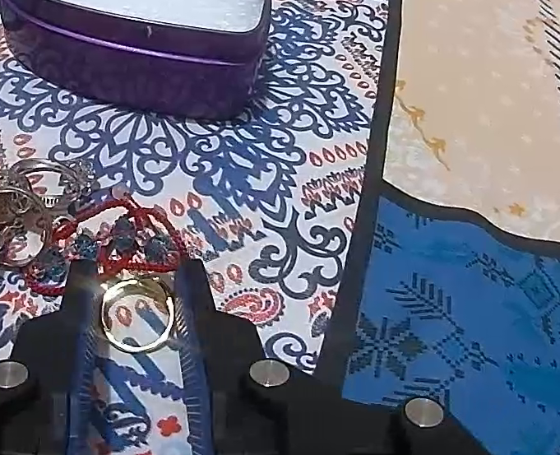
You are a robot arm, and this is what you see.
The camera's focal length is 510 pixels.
Operator: Depth to the point at (218, 206), please. Roughly is fine. Tell me briefly.
Robot: Close to 14 cm.
Operator: how far the point at (391, 223) from the point at (335, 72)
Roughly is fine. Tell me briefly.
Robot: Somewhere around 7 cm.
Operator: is the camera less than 10 cm away from the point at (335, 72)
Robot: nope
Operator: Can you tell me which is farther away, the point at (391, 223) or the point at (104, 31)? Tell me briefly.
Robot: the point at (391, 223)
Operator: Does the point at (357, 205) appear closer to the camera than the point at (153, 251) in this picture?
Robot: nope
